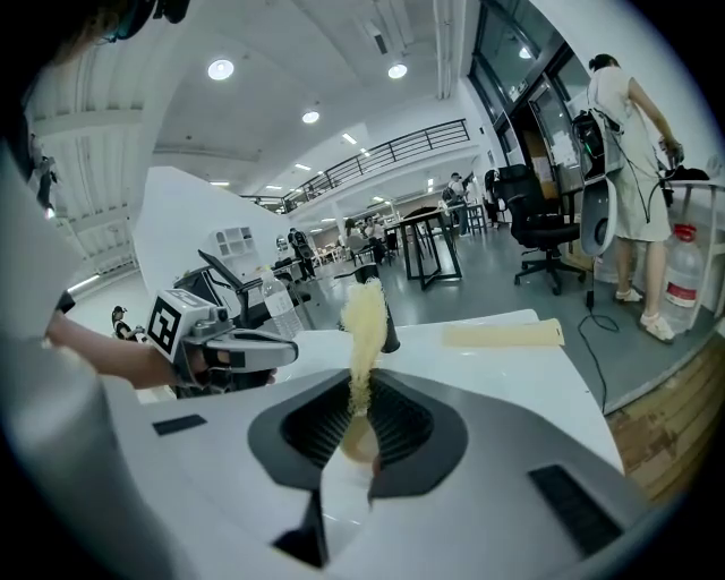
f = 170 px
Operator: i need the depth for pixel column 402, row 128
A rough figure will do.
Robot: 455 cm
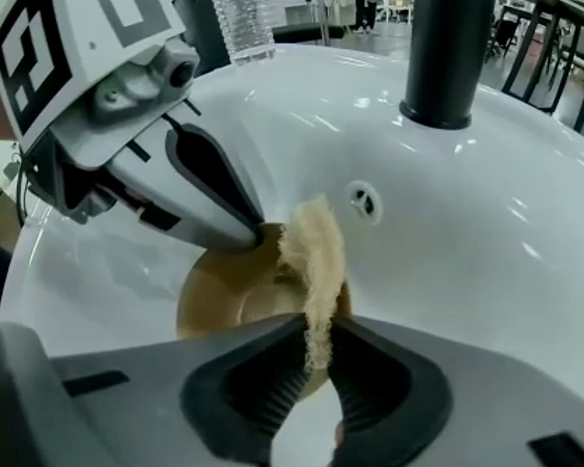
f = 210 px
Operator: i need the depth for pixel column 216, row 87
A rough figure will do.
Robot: 21 cm
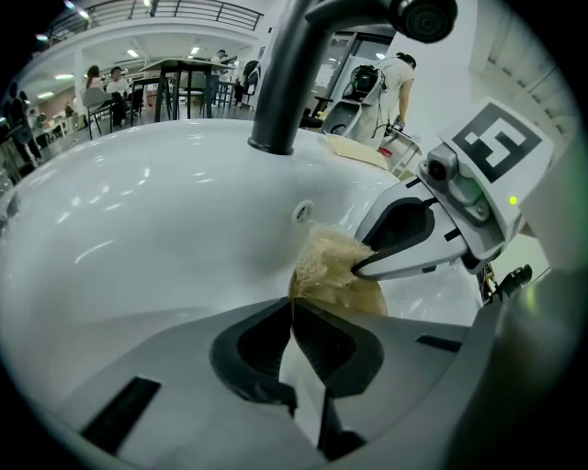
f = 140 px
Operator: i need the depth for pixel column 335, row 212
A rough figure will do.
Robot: 15 cm
